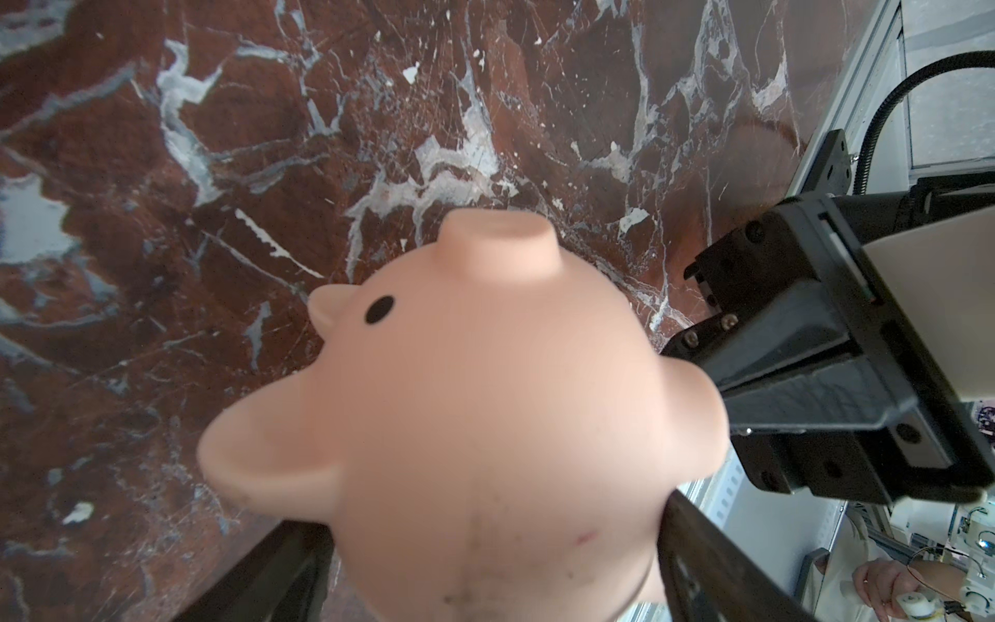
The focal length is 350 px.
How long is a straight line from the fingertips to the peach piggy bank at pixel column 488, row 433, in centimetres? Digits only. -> 4.4
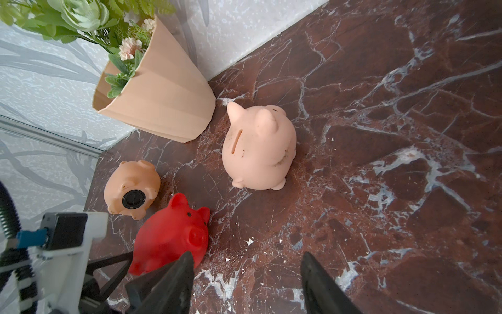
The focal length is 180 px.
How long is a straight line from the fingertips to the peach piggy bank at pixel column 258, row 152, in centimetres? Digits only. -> 13.5
